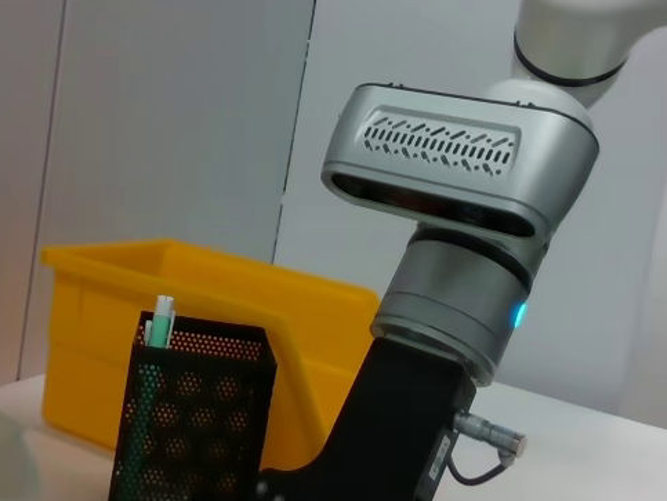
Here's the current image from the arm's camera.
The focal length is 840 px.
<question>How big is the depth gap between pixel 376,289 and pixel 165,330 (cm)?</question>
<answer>51.6 cm</answer>
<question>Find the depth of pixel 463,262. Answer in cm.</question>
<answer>35.3 cm</answer>
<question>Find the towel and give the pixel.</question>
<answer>I don't see the towel anywhere in the frame.</answer>
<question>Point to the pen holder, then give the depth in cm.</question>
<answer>188,442, 41.2 cm</answer>
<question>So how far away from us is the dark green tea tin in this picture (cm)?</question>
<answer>I can't see the dark green tea tin here.</answer>
